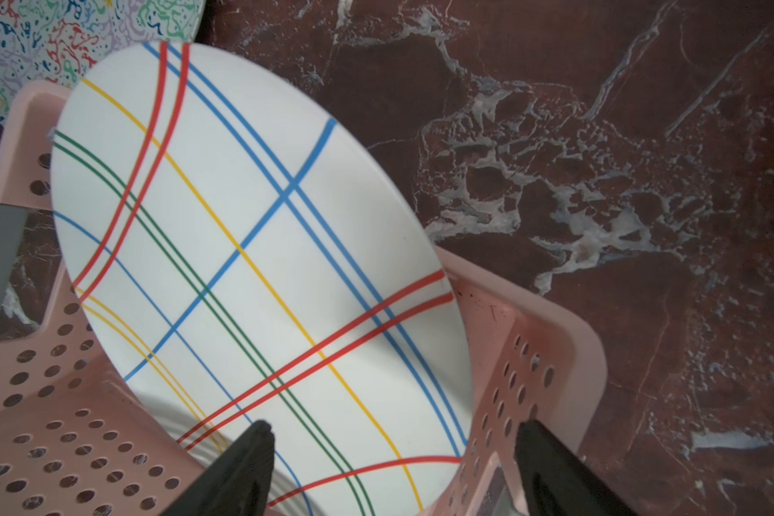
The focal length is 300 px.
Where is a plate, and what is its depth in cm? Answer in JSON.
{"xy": [262, 285], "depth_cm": 14.6}
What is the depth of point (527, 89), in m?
0.18
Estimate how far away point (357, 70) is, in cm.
20.4
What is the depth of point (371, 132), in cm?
20.3
